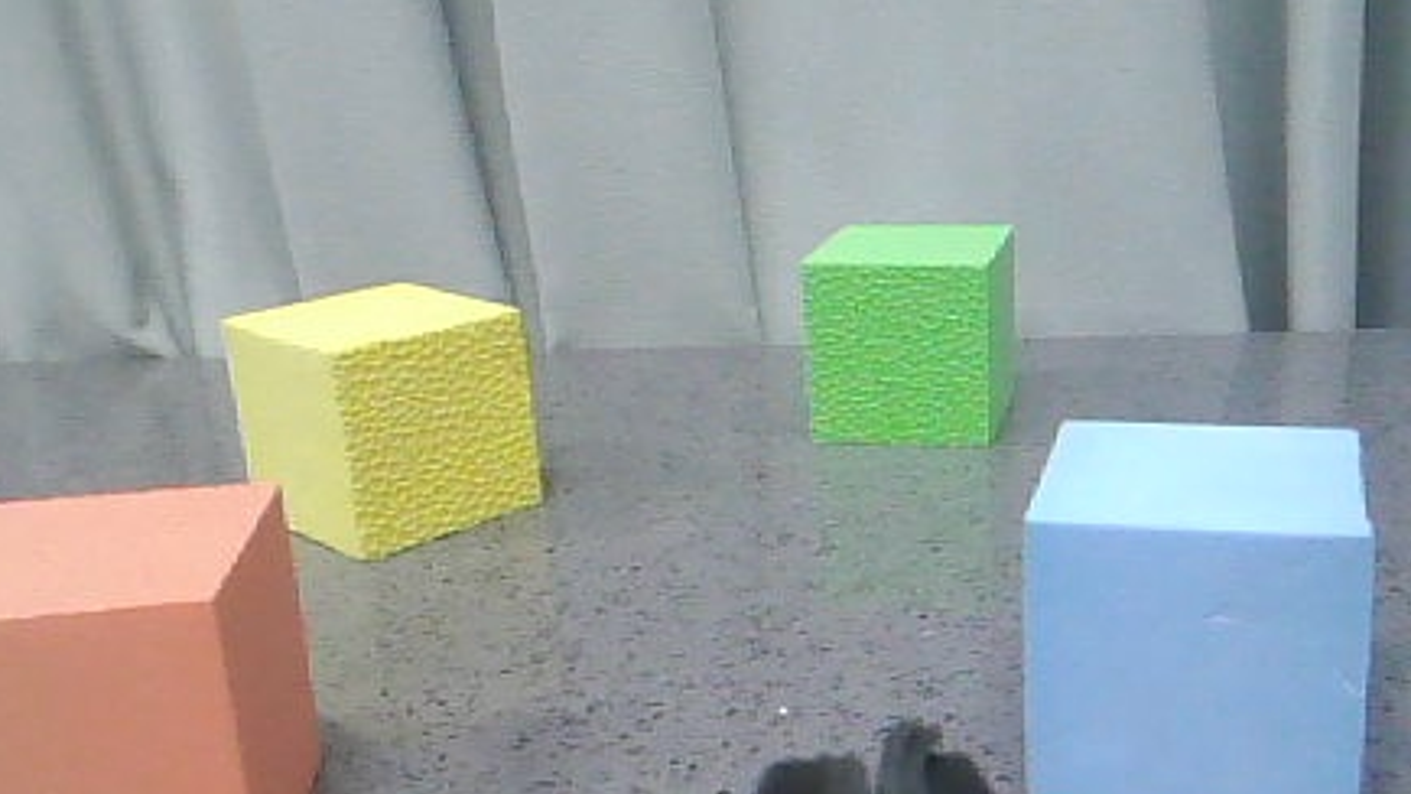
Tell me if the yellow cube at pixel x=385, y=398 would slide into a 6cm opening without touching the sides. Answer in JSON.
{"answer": false}

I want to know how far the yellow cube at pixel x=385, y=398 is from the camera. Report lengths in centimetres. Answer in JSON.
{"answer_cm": 43.8}

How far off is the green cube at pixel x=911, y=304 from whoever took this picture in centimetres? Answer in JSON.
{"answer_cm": 50.4}

